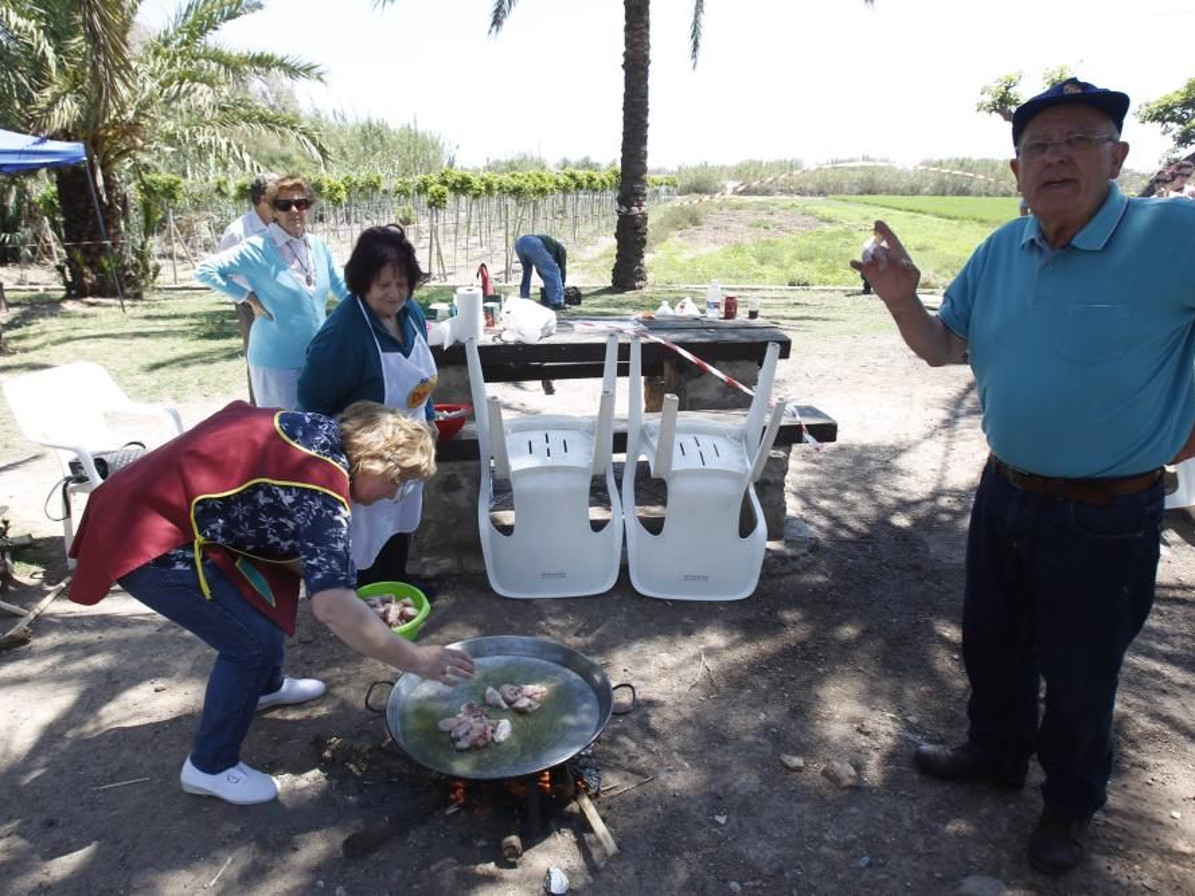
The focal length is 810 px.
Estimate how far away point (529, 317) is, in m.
4.81
